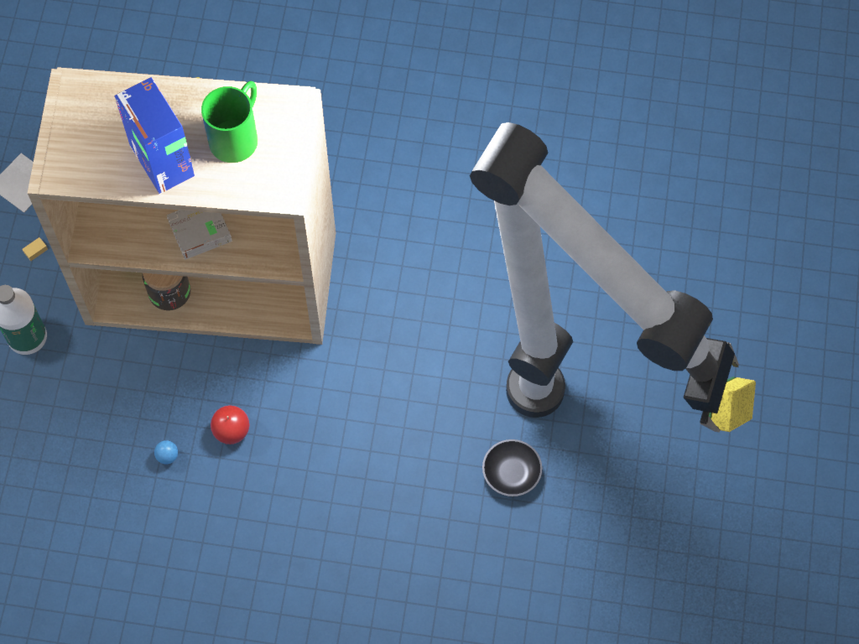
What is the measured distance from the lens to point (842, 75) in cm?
343.5

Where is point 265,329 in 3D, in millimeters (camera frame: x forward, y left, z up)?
(3215, 286, -14)

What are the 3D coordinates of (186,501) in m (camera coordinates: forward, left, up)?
(3.110, 0.410, -0.303)

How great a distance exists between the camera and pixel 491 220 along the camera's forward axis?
331.7 centimetres

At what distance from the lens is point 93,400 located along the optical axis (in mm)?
3182

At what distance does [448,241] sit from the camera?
10.829 ft

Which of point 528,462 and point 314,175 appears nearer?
point 314,175

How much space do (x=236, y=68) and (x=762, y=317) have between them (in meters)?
1.07

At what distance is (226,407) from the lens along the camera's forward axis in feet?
10.23

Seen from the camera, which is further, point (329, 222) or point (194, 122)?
point (329, 222)

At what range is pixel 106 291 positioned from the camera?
3245 mm

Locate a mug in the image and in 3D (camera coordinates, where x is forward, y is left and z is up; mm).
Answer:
[231, 122], at (2815, 303, 304)

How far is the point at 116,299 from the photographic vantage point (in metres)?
3.24

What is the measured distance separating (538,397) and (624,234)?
371 mm

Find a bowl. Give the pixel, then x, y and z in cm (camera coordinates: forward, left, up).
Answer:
[512,467], at (312.9, -14.0, -24.7)

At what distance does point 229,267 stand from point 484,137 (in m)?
0.63

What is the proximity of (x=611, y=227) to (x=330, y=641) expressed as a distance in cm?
89.7

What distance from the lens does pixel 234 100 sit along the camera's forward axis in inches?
108.68

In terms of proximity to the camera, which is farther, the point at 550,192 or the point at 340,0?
the point at 340,0
